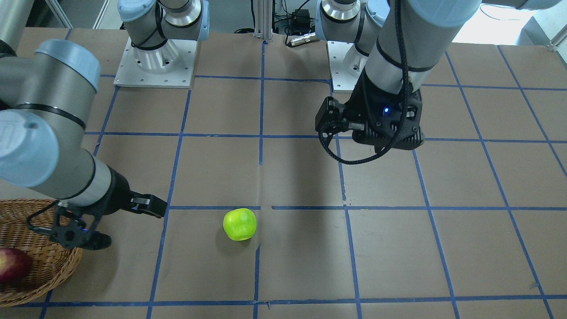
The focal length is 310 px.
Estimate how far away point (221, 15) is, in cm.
230.1
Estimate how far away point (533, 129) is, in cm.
103.8
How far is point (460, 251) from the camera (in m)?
0.821
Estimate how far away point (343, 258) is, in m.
0.795
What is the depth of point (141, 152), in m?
0.920
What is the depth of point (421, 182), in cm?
91.3
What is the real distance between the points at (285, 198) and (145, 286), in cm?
41.0
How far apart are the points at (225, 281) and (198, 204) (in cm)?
22.2
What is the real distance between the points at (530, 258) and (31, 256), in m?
1.263
